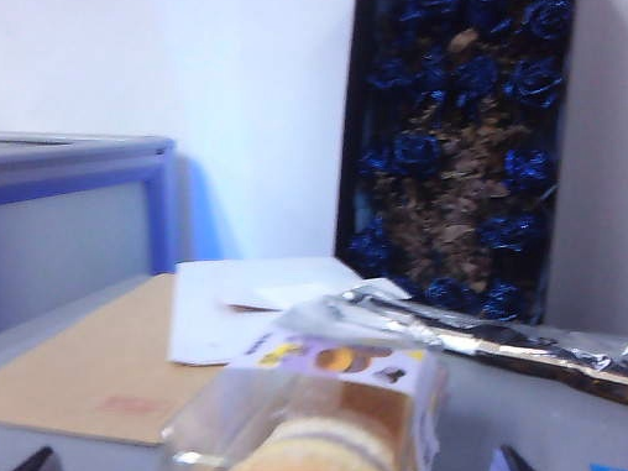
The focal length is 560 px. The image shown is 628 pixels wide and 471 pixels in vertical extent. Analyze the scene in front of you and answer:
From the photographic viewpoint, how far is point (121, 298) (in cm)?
42.2

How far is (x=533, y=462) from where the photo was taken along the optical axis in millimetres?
236

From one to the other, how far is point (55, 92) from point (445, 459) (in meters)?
0.837

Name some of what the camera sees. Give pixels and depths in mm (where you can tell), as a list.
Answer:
- box (309, 448)
- crinkled foil wrapper (519, 344): 327 mm

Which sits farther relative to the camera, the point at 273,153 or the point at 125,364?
the point at 273,153

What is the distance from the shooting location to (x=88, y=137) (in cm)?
83.6

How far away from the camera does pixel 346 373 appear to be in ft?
0.553

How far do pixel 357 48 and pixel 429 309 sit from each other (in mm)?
324

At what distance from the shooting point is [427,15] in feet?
1.938

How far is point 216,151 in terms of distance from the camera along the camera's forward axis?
784 mm

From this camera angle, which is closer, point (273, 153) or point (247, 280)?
point (247, 280)

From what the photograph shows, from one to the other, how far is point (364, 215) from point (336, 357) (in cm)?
42.0

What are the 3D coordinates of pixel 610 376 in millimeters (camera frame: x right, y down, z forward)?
(154, 73, 290)

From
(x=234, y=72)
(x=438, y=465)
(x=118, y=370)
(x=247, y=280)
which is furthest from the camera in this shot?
(x=234, y=72)

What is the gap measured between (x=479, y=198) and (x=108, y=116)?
56.7 cm

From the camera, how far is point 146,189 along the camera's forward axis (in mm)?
736

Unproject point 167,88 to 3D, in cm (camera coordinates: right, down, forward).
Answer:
(-20.5, -20.6, 79.6)

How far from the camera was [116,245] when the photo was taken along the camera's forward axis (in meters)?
0.696
